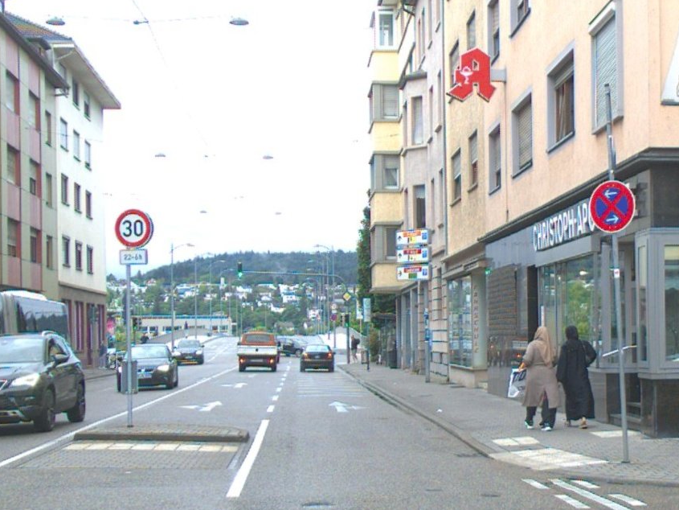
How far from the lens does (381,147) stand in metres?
61.6

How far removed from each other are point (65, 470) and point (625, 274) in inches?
374

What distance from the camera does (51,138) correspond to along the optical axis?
2639 inches

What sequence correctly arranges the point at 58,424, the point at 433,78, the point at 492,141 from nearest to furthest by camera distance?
the point at 58,424, the point at 492,141, the point at 433,78

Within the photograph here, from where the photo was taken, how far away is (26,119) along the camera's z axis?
2329 inches

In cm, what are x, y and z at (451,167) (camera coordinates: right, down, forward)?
(361, -267, 4177)

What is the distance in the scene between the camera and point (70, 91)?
6841cm

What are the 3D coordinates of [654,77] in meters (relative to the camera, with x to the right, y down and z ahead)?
(4.34, -2.34, 17.71)

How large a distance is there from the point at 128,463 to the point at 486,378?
2154cm

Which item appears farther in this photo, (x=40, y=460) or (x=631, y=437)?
(x=631, y=437)

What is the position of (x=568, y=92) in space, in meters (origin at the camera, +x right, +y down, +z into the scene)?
(4.30, -2.92, 24.24)

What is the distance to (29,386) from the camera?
21.7 metres

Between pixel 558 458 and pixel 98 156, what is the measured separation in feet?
228

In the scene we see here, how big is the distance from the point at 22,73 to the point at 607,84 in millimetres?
42650

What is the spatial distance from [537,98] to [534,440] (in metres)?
10.3

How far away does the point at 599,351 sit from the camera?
2004 cm

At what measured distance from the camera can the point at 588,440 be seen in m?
17.2

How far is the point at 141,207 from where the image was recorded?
21.0 m

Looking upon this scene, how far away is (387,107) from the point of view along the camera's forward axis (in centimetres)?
6189

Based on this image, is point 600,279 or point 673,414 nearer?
point 673,414

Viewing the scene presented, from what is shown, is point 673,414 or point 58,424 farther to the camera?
point 58,424

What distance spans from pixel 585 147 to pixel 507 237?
8.72 m

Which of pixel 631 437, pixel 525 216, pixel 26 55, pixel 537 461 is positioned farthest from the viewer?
pixel 26 55
